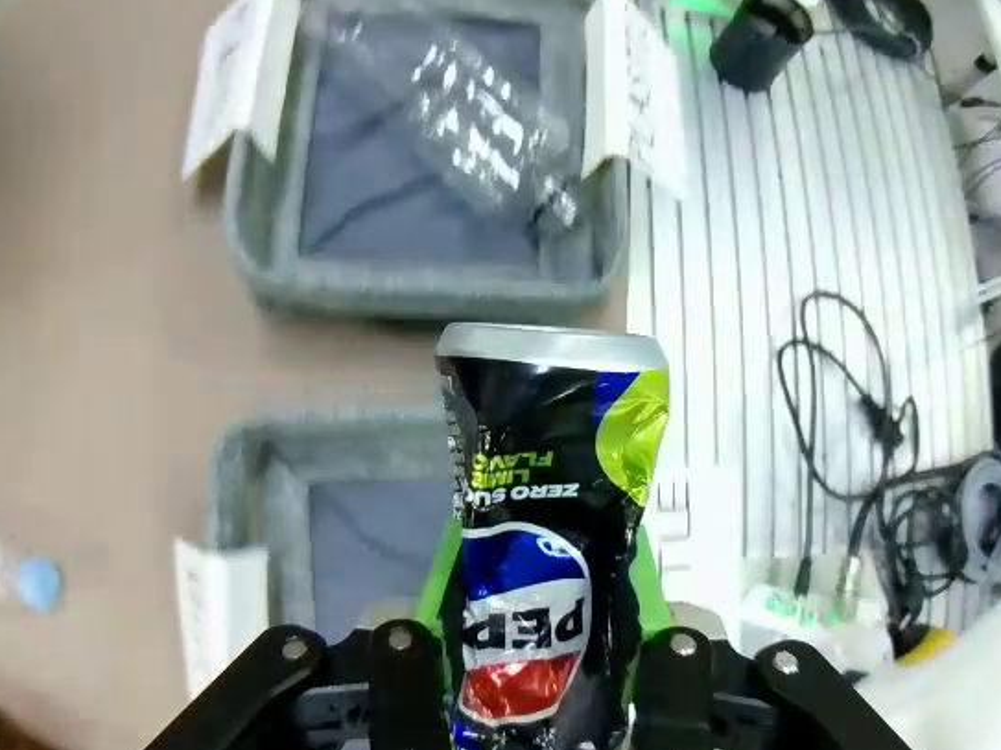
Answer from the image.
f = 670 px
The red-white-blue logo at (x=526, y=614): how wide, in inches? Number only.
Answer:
1.0
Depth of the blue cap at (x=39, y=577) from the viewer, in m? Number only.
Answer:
0.375
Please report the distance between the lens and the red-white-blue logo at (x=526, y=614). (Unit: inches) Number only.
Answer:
5.1
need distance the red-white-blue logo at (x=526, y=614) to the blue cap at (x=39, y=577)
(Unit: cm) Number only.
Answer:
40.8
